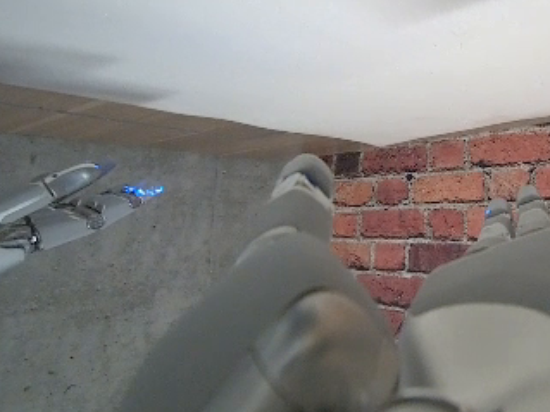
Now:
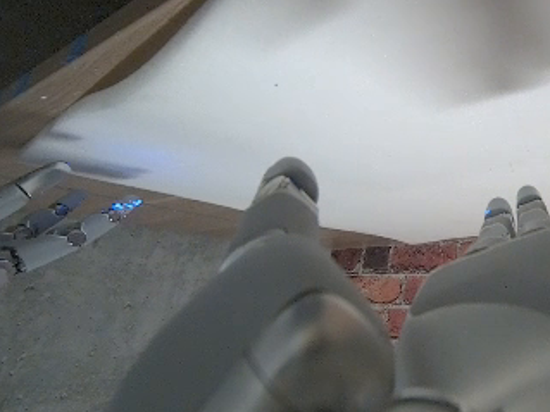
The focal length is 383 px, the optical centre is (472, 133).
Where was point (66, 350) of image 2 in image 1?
[25, 267]
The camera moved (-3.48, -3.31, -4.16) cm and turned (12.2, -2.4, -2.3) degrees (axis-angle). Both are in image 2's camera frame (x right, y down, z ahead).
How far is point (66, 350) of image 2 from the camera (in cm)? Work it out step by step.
Same point in image 1: (25, 267)
Lens distortion: small, but non-square pixels can throw off triangulation
Estimated depth ≈ 67.3 cm
